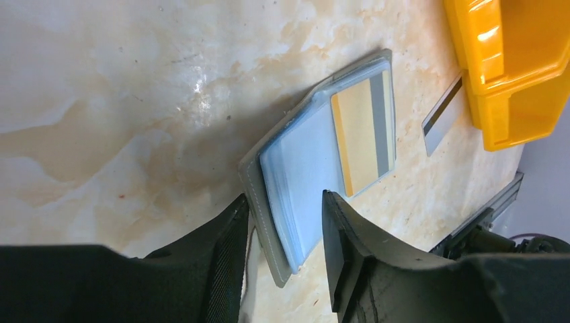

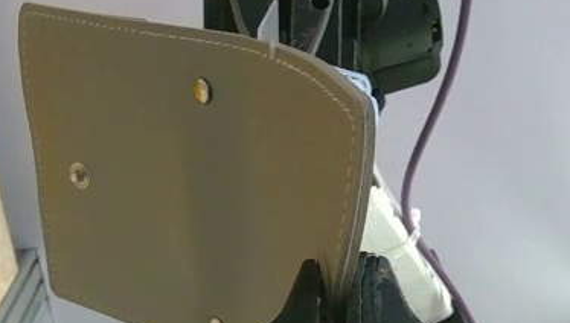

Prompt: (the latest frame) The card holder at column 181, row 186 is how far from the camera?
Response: 168 millimeters

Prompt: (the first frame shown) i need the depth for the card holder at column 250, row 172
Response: 148 millimeters

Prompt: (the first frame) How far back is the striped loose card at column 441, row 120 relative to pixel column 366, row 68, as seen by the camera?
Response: 122 millimeters

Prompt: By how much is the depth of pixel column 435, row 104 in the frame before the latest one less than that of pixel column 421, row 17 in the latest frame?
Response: 78 millimeters

